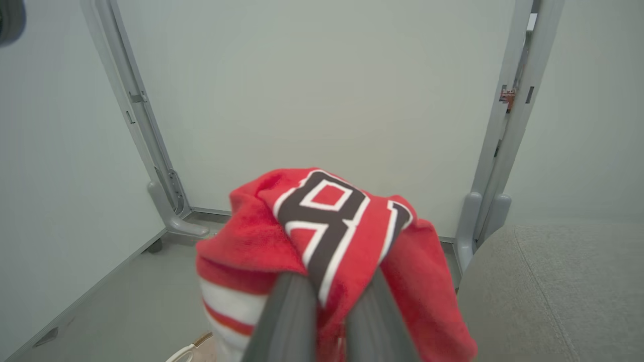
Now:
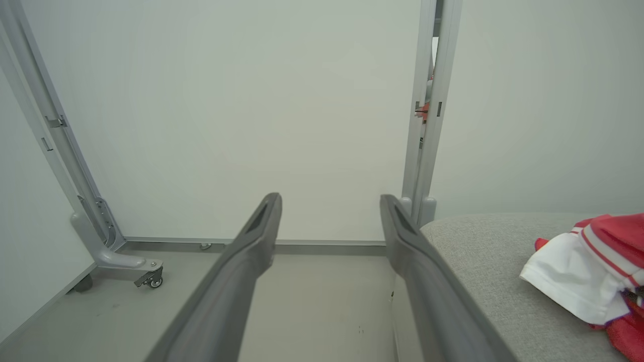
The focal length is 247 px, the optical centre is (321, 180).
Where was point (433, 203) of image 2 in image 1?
[508, 202]
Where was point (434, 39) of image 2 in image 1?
[532, 16]
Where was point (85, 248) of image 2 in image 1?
[158, 214]
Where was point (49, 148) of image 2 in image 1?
[132, 120]
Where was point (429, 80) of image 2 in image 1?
[521, 62]
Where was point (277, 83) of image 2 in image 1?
[346, 62]
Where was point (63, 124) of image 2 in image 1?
[143, 100]
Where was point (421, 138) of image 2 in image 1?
[503, 127]
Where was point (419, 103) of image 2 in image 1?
[506, 87]
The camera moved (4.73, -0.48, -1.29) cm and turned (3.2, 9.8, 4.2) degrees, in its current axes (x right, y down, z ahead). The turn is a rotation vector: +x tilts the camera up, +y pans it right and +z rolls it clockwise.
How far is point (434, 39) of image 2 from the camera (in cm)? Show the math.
Same point in image 1: (532, 16)
Lens distortion: too large to triangulate
Depth ≈ 54.9 cm
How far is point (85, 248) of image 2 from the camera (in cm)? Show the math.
Same point in image 1: (158, 214)
Lens distortion: too large to triangulate
Depth ≈ 69.5 cm
